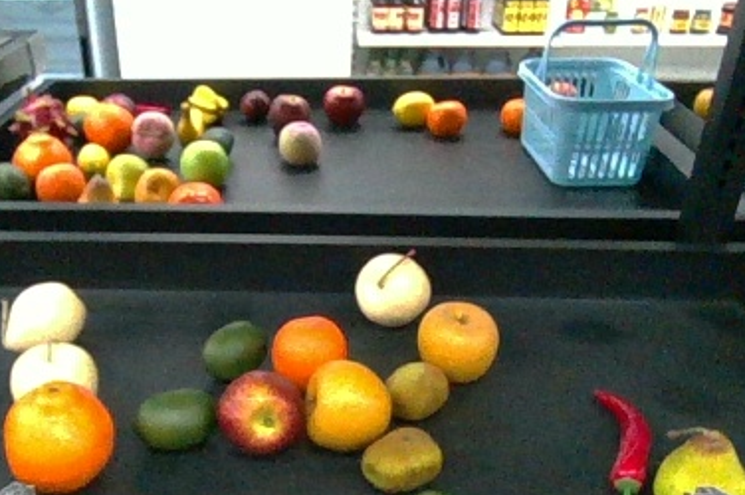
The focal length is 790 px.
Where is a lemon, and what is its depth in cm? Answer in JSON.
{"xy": [411, 109], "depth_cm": 171.0}
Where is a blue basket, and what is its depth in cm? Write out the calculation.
Pixel: (591, 139)
Opposite edges: (526, 102), (672, 102)
Span in the image = 672 - 526 = 146 px
True span ≈ 25.7 cm
Depth = focal length · true span / span in the image = 790 · 25.7 / 146 = 139.1 cm
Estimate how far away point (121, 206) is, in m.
1.109
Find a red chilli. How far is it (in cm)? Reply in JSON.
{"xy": [635, 432], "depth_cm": 75.1}
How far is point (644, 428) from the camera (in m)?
0.757
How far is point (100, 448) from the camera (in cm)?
69.9
